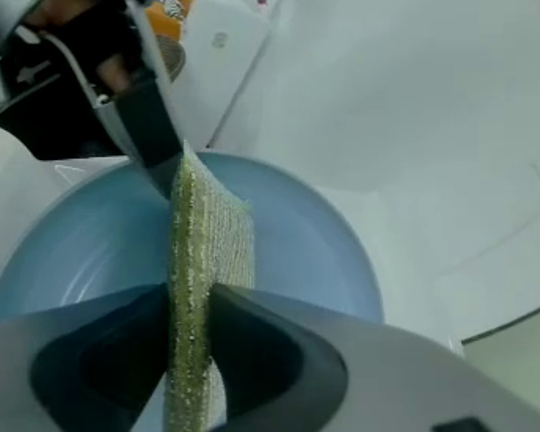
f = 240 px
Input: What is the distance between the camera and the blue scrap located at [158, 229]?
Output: I can't answer that: there isn't a blue scrap in the photo.
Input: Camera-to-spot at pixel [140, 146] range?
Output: 85 mm
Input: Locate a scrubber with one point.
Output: [200, 283]
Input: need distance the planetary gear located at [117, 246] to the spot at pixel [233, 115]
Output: No planetary gear in view, so I can't say.
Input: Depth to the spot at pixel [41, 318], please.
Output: 52 mm
